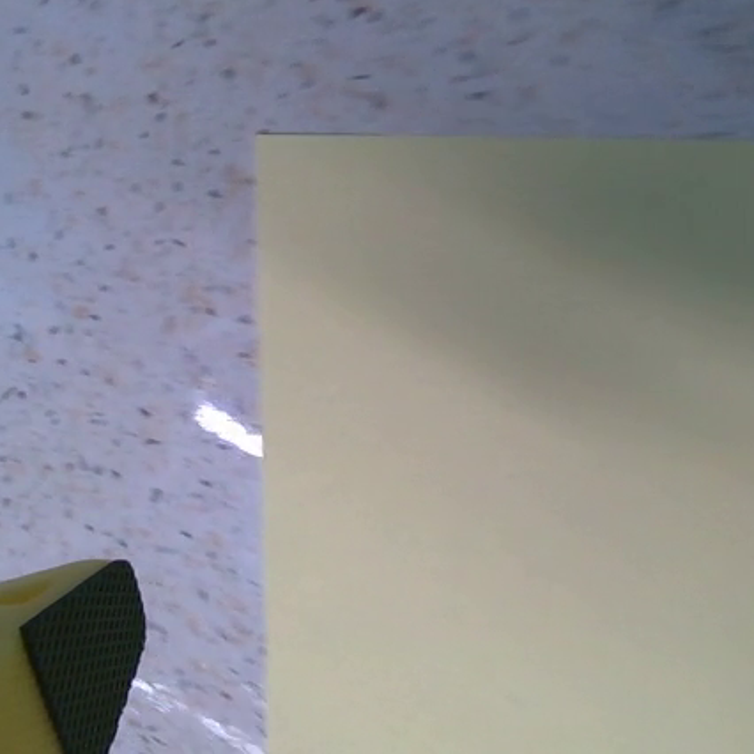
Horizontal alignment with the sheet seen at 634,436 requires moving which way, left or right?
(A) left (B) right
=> (B)
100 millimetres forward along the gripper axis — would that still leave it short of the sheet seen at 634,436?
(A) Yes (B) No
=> (B)
